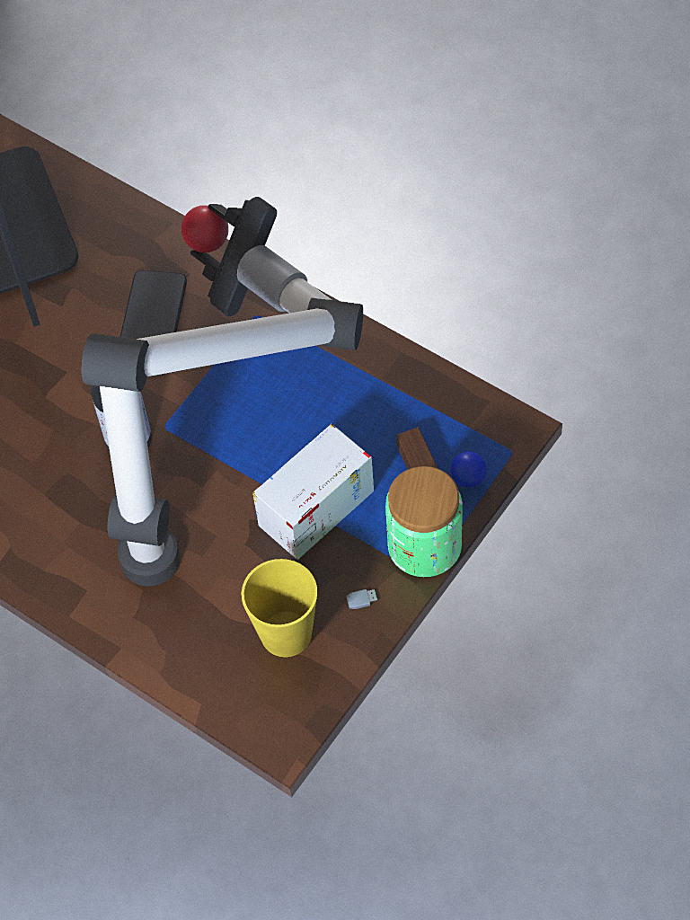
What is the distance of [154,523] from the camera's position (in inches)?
84.88

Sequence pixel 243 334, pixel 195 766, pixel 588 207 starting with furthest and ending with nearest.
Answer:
pixel 588 207 > pixel 195 766 > pixel 243 334

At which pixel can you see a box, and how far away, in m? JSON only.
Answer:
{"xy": [314, 490], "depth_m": 2.217}

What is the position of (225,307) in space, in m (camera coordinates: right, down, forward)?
(-0.141, -0.180, 2.276)

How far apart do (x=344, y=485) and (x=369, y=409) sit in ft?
0.55

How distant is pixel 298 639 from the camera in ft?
7.09

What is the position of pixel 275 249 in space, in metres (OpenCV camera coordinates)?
(-0.119, -0.360, 3.291)

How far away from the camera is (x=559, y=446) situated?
10.065ft

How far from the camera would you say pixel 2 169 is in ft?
8.44

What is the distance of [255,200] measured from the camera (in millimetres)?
2238

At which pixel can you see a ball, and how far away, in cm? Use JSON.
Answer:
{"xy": [468, 469], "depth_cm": 227.0}

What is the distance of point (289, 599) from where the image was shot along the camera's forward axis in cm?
220.7

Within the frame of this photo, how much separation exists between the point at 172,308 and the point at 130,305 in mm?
55

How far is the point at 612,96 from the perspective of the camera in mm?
3427

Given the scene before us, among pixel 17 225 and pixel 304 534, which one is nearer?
pixel 304 534

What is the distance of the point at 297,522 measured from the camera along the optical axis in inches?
86.52

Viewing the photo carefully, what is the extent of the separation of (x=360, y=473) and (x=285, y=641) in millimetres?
225

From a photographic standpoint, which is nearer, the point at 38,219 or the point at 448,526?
the point at 448,526

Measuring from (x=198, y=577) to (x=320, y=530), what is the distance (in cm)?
15.4
